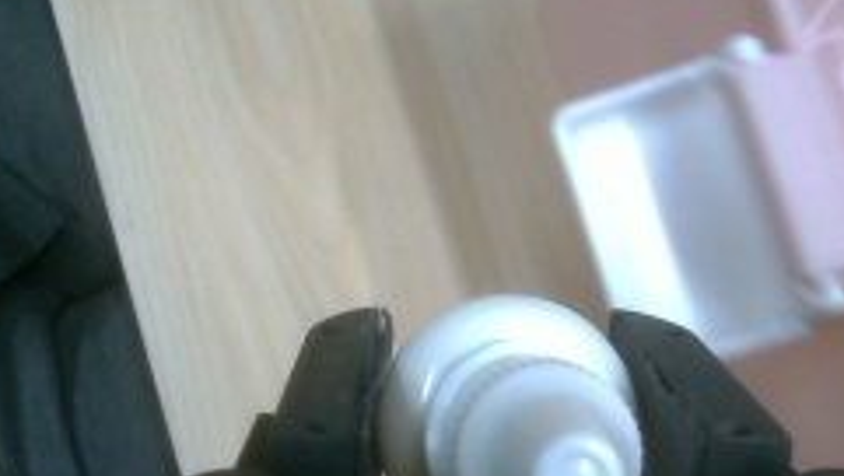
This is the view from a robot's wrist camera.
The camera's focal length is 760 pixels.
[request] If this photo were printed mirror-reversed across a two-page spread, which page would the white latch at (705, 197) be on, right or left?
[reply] Left.
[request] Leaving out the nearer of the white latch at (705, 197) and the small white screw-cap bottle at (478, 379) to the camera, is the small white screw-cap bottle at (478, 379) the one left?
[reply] No.
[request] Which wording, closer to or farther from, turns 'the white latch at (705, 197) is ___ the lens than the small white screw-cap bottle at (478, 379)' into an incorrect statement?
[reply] Closer to.
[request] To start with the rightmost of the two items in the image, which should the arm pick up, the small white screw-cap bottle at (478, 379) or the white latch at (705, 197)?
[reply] The white latch.
